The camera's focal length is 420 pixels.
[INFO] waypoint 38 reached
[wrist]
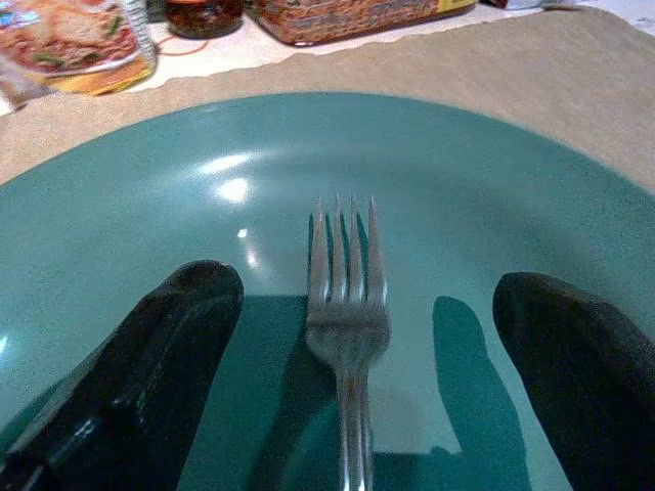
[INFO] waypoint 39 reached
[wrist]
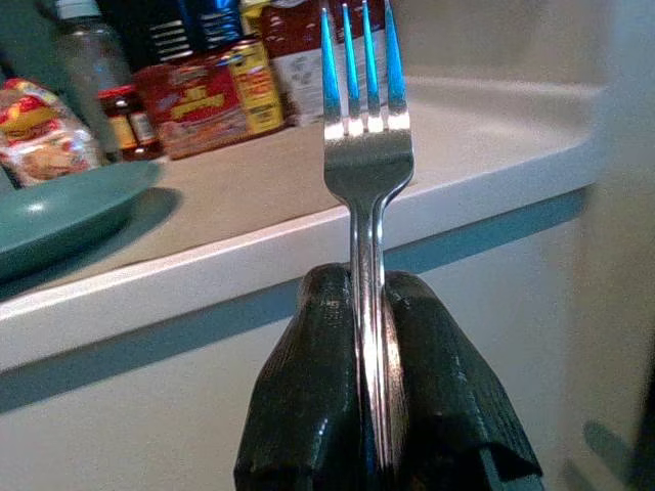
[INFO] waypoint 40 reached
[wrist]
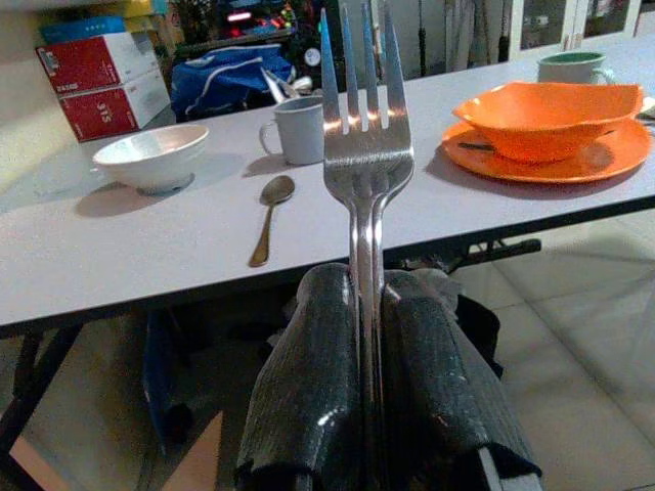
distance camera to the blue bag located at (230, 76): 93 centimetres
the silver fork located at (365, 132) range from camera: 13 centimetres
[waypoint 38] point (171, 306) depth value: 7 centimetres
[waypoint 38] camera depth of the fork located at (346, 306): 12 centimetres
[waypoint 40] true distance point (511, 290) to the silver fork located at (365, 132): 122 centimetres
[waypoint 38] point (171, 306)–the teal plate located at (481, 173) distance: 11 centimetres
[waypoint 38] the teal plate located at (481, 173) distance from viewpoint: 14 centimetres
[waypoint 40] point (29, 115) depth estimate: 81 centimetres
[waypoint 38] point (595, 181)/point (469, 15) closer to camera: point (595, 181)
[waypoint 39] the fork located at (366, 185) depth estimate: 11 centimetres
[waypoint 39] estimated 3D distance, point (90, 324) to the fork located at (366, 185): 21 centimetres
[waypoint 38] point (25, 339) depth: 11 centimetres
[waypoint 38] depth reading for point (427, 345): 12 centimetres
